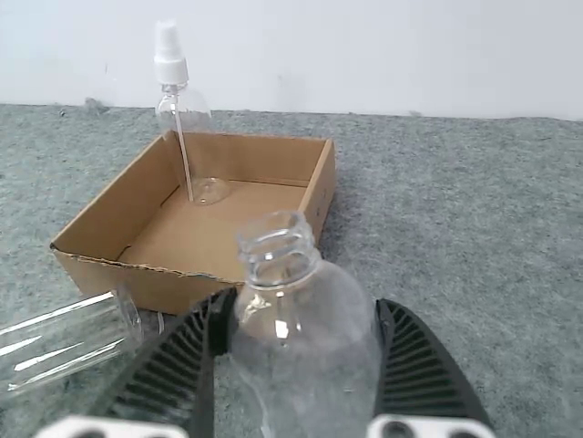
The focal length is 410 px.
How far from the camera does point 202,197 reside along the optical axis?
0.381 m

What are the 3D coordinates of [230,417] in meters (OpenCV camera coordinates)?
(-0.038, 0.110, 0.230)

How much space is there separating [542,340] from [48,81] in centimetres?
61.6

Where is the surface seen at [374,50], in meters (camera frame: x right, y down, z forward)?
(0.078, -0.176, 0.430)

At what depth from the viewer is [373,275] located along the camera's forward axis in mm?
296

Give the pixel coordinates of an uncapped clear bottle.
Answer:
(64,338)

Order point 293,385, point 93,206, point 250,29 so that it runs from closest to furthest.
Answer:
point 293,385, point 93,206, point 250,29

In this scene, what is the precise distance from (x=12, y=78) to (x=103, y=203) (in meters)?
0.376

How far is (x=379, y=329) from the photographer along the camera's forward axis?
0.118 m

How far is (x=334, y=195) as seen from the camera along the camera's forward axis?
1.217 ft

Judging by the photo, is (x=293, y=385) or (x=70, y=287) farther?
(x=70, y=287)

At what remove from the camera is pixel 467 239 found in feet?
1.026

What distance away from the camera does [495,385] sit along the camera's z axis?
9.02 inches

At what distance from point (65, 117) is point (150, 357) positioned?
53.8cm

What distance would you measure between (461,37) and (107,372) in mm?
417

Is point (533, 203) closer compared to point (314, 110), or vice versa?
point (533, 203)

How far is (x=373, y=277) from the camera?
294 mm

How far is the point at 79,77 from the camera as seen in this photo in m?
0.528
